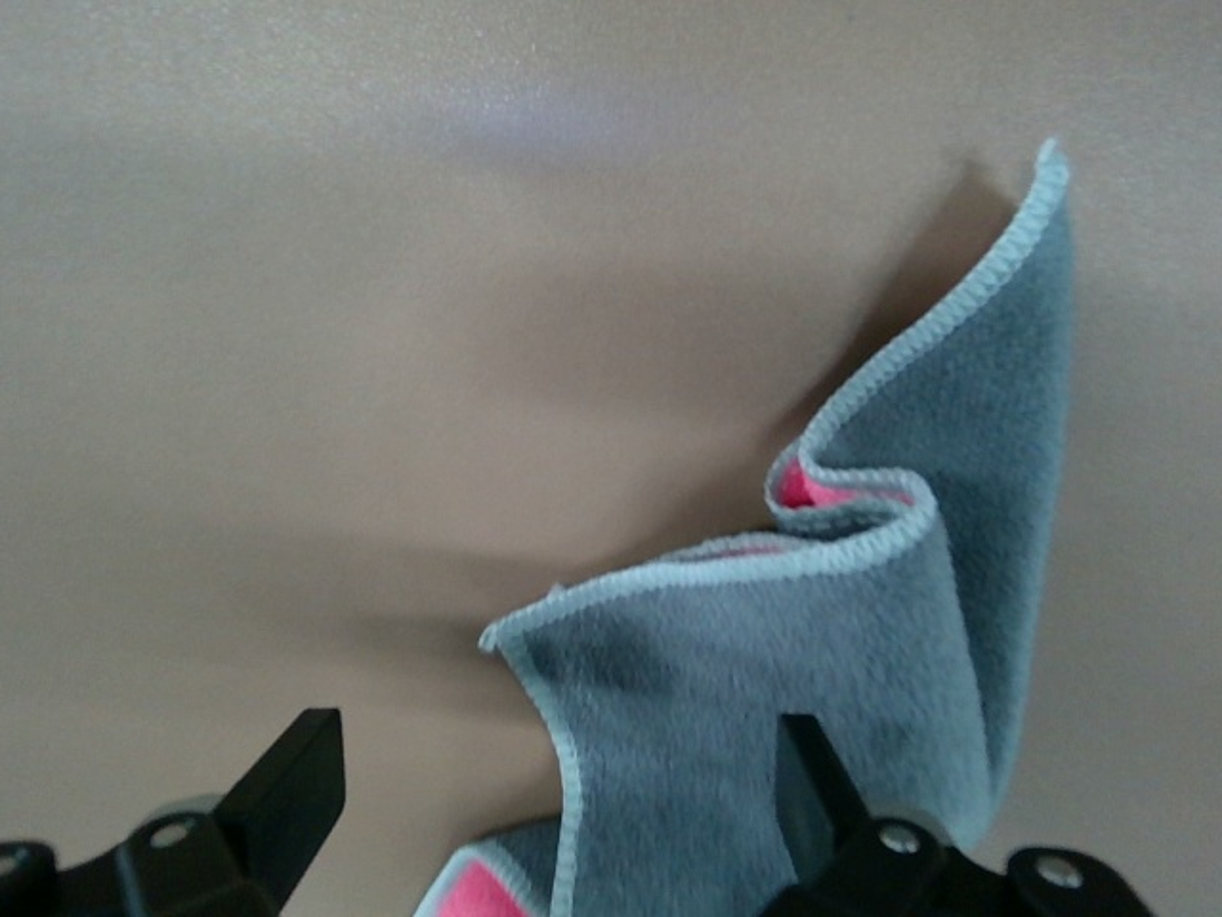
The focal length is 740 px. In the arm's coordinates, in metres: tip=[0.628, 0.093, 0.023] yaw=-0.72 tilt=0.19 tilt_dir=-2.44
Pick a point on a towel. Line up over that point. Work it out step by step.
Towel: pixel (875, 616)
Spot straight below the gripper: (573, 676)
Error right in the image: about 0.063 m
Error up in the image: about 0.031 m
Image right, in the arm's axes = (cos(yaw), sin(yaw)) = (cos(-0.72), sin(-0.72)) = (0.752, -0.659)
Image up, in the arm's axes = (-sin(yaw), cos(yaw)) = (0.659, 0.752)
Move = error right * image right + error up * image up = 0.063 * (0.752, -0.659) + 0.031 * (0.659, 0.752) = (0.068, -0.018) m
Target = tip + move = (0.628, 0.093) + (0.068, -0.018) = (0.696, 0.075) m
Length of the move = sqrt(0.068^2 + (-0.018)^2) = 0.070 m
Lined up already (within 0.02 m)? 0.070 >= 0.02, so no
